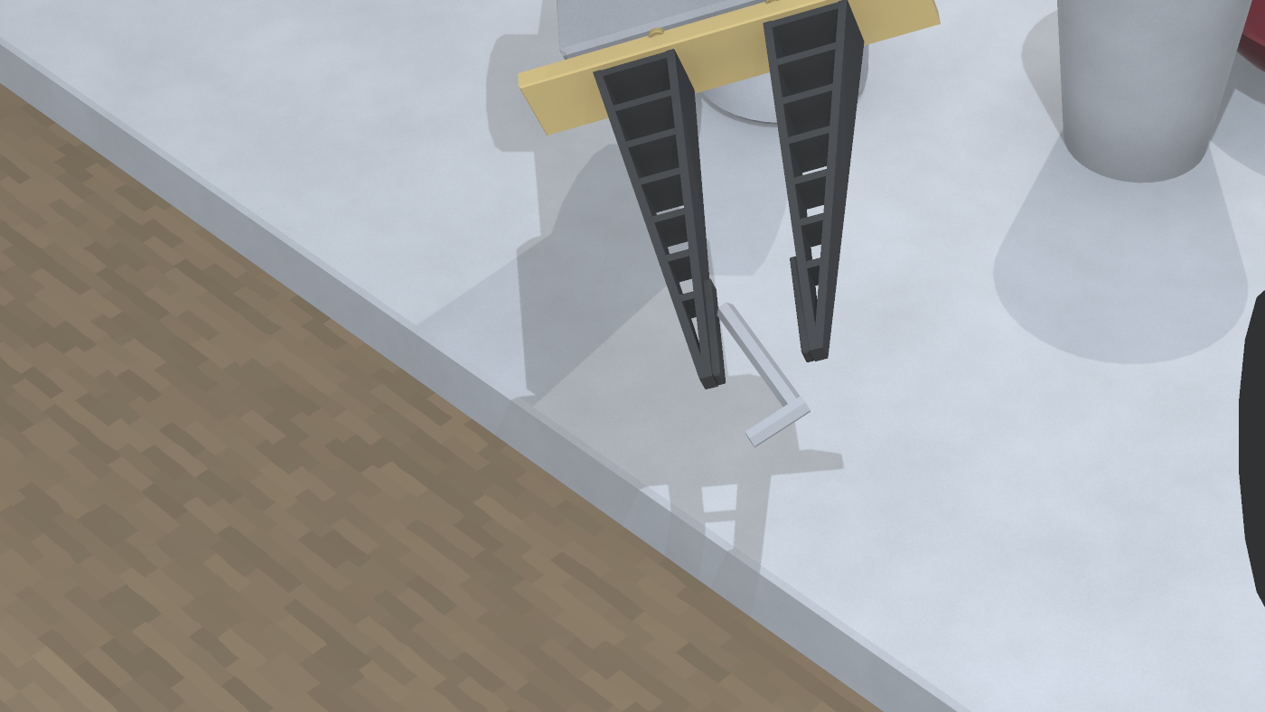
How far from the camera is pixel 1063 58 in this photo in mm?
1023

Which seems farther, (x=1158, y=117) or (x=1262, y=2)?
(x=1262, y=2)

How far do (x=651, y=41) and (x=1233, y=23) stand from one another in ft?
1.18

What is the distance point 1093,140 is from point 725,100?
153 mm

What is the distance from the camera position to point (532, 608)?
5.883 feet

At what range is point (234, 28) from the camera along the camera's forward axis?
1.14 m

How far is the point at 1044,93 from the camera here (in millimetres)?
1084

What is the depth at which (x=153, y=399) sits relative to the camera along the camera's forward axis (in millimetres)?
1962

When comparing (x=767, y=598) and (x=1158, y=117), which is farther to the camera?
(x=1158, y=117)

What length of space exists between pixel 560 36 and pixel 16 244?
1.47 metres

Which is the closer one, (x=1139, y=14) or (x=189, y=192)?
(x=1139, y=14)

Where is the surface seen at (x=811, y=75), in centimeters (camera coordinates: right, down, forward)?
(4.9, -7.6, 69.8)

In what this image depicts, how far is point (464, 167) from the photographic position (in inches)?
41.75

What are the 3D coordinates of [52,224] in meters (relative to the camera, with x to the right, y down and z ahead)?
(-0.478, -0.108, 2.120)

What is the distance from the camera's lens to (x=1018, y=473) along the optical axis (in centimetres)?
92.1

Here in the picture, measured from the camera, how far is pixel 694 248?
2.204ft

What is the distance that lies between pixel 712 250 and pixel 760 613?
0.567ft

